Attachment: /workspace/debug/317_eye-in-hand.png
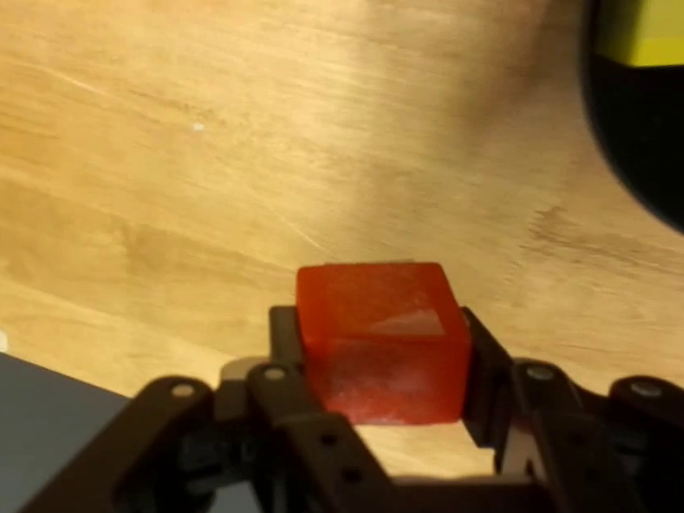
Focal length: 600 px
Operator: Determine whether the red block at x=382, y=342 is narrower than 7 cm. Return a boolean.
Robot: true
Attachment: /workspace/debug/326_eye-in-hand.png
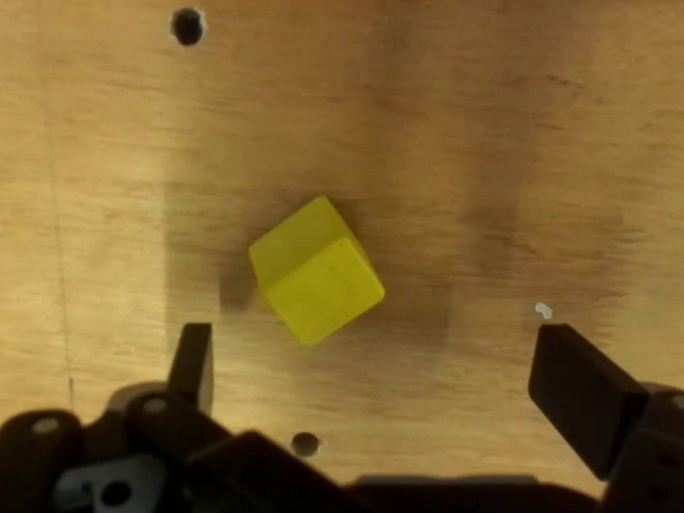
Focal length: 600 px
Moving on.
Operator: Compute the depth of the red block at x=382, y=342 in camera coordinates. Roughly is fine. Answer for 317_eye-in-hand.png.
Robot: approx. 14 cm
